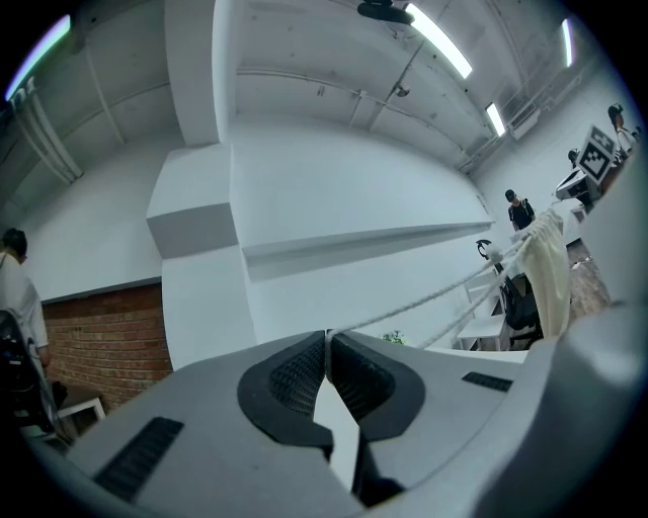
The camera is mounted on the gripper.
**Question:** Is point (272, 147) farther from the camera than point (225, 237), or is it the other way around? Answer in a sentence.
**Answer:** Between point (272, 147) and point (225, 237), the one lying at greater depth is point (272, 147).

**Question:** Of point (224, 282) and point (280, 115), which sits deeper in the scene? Answer in a sentence.
**Answer:** Comparing point (224, 282) with point (280, 115), the object at greater depth is point (280, 115).

**Question:** i need the depth for point (346, 237)
No need to be exact. Answer in a sentence.
**Answer:** The camera sees point (346, 237) at a depth of 102 centimetres.

**Question:** If I'm looking through this camera, how far away is point (452, 223)? No need to be exact. Answer in a sentence.
**Answer:** The distance from the camera to point (452, 223) is 152 centimetres.

**Question:** If I drew a straight line from point (272, 147) to point (452, 223), how long would it be? No need to be exact. Answer in a sentence.
**Answer:** Taking depth into account, point (272, 147) and point (452, 223) are 209 centimetres apart.

**Question:** Distance of point (288, 293) from camera < 100 centimetres?
**Answer:** yes

**Question:** I want to know how far point (224, 282) is from point (346, 237). No need to be exact. Answer in a sentence.
**Answer:** From point (224, 282) to point (346, 237) it is 77 centimetres.

